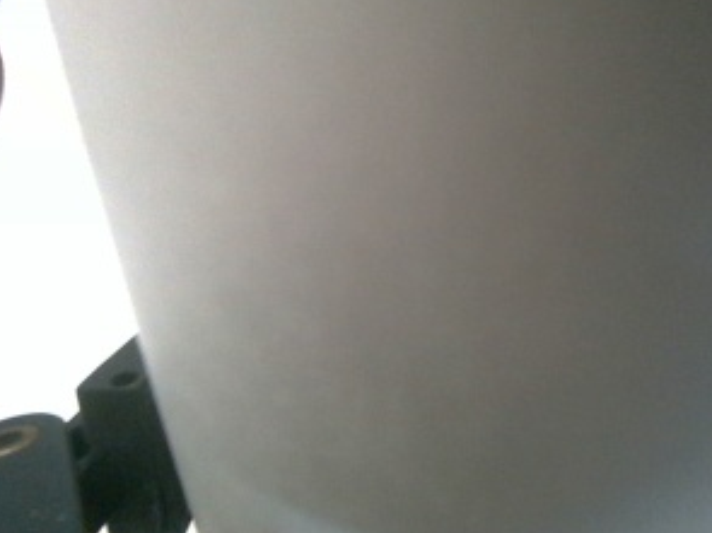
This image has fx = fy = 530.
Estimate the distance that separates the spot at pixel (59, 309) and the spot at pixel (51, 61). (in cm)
My estimate is 9.7 centimetres.
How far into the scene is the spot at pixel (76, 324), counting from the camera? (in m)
0.173 metres or so.
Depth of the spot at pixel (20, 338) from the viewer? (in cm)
Roughly 16.1 centimetres.
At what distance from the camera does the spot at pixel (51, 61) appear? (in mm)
Estimated at 205 millimetres.
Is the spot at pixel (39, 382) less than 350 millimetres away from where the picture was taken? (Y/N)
Y
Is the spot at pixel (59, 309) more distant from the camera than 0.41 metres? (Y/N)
N
